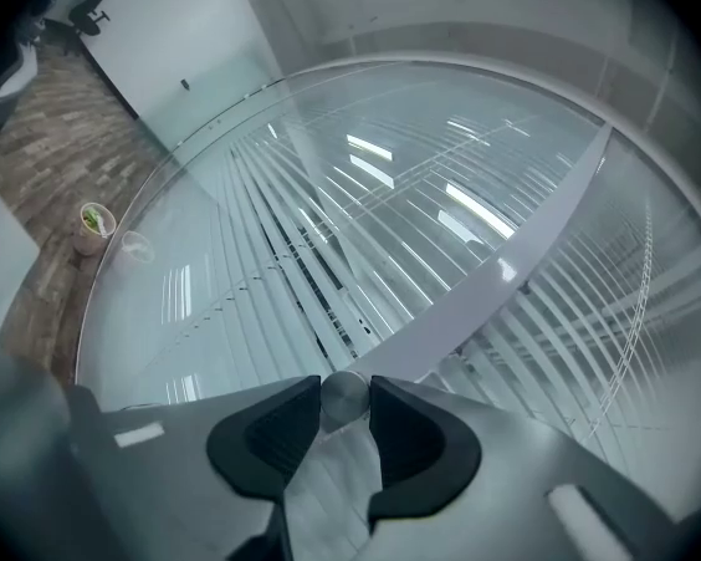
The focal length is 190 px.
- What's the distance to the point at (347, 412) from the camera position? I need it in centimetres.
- 9.7 cm.
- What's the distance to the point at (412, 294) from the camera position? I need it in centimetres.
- 15.8 cm.
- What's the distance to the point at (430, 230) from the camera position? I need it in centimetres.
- 18.2 cm.
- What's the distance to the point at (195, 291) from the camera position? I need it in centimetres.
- 23.6 cm.
